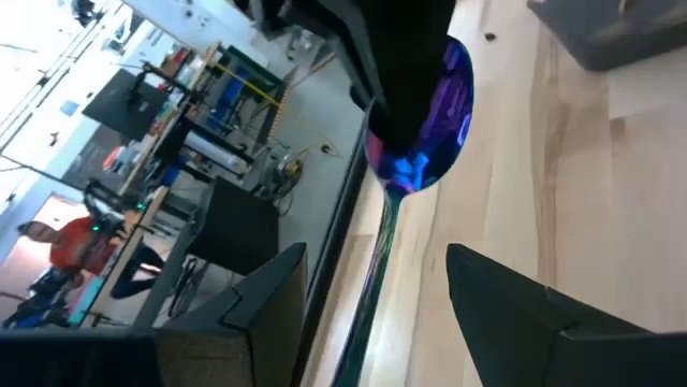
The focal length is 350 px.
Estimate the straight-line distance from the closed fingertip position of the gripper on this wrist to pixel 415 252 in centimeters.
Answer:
22.6

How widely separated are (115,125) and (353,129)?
1.78 metres

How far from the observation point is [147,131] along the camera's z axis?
2.78m

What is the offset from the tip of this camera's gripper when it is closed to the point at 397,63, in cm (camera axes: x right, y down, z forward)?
(0.9, -6.9, 2.0)

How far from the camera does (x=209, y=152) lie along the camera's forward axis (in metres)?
3.66

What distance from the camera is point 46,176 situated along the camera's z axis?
359.4 cm

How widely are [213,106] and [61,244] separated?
1930 mm

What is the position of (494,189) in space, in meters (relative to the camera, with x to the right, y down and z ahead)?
(0.125, -0.006, 0.294)

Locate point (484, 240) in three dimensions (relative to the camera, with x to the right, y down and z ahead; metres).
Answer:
(0.111, 0.035, 0.278)

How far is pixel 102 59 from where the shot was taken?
13.899ft

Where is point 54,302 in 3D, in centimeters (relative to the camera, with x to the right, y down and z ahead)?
(-235.1, 85.1, 276.5)

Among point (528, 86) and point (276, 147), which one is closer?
point (528, 86)

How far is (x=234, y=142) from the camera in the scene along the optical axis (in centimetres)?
381.4

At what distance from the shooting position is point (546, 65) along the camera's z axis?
31.4 cm

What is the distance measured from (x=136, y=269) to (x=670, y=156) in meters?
3.07

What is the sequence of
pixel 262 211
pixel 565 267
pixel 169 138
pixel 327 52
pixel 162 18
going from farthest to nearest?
1. pixel 162 18
2. pixel 327 52
3. pixel 169 138
4. pixel 262 211
5. pixel 565 267

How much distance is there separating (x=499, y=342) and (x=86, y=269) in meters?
3.72

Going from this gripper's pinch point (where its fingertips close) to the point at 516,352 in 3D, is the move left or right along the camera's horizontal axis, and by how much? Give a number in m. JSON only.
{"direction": "right", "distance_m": 0.025}

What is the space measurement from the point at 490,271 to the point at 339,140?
8.588 feet

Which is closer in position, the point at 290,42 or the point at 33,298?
the point at 33,298

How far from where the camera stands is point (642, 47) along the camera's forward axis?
0.24 m

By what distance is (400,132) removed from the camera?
5.60 inches

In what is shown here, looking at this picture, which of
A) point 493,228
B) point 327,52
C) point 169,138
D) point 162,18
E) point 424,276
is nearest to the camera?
point 493,228

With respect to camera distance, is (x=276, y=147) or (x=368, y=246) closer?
(x=368, y=246)

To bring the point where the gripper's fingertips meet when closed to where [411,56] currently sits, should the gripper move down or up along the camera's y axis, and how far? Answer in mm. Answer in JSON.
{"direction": "up", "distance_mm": 72}

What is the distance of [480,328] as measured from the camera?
3.35 inches

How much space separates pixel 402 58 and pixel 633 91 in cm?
21.6
